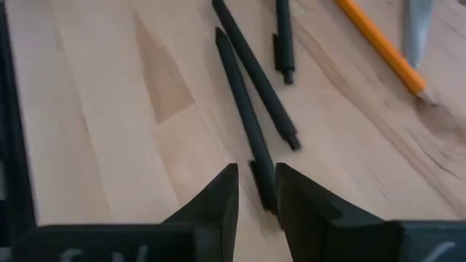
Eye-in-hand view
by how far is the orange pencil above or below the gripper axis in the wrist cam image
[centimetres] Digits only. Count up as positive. +3.4
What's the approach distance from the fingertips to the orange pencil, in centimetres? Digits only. 4.3
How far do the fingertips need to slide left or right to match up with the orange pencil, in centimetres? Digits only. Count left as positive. -9.3
